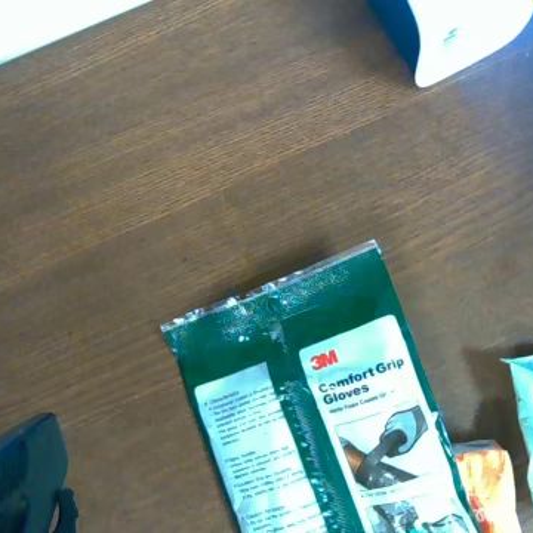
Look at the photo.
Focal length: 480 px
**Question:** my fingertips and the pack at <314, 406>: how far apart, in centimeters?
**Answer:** It measures 18.4 cm.

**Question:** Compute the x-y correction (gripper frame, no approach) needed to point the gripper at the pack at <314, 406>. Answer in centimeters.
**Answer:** You'd move 0.6 cm right and 11.9 cm down.

